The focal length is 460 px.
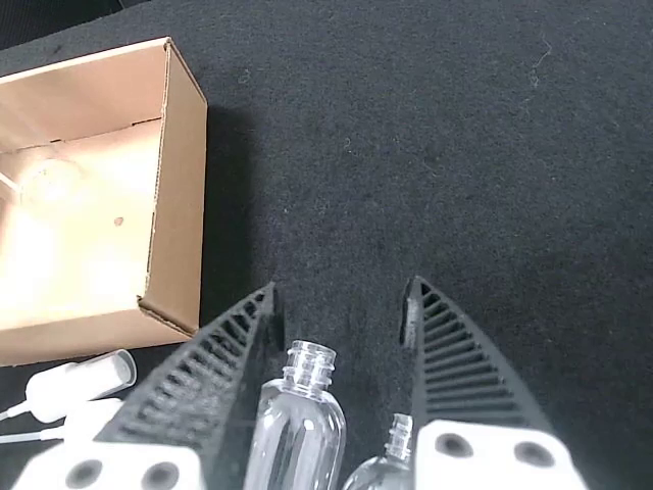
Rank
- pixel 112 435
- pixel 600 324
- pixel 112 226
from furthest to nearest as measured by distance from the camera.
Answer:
1. pixel 112 226
2. pixel 600 324
3. pixel 112 435

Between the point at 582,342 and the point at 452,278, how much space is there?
0.057 metres

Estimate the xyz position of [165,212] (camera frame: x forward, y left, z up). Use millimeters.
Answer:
(212, 71, 13)

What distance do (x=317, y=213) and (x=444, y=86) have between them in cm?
10.5

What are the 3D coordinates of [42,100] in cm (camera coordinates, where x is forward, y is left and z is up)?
(27.7, 16.6, 8.4)

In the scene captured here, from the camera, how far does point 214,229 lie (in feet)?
0.836

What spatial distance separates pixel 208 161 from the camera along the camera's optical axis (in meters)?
0.277

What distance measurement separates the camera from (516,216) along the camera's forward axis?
220mm

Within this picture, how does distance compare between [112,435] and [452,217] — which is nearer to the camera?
[112,435]

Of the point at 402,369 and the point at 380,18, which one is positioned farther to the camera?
the point at 380,18

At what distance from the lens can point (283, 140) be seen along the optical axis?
0.890 ft

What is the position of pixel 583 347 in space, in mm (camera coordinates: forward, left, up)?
(189, -107, -43)

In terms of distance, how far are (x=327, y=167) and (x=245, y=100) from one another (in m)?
0.079

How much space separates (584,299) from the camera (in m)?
0.197

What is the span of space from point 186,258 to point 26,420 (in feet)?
0.368

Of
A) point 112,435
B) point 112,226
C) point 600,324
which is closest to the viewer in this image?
point 112,435

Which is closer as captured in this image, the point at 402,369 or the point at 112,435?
the point at 112,435

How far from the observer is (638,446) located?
0.169m

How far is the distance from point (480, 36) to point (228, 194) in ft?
0.573

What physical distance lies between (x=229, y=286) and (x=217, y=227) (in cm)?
3.7

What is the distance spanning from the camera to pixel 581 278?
20.1 centimetres

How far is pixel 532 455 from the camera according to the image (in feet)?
0.257

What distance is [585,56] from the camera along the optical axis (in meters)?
0.252
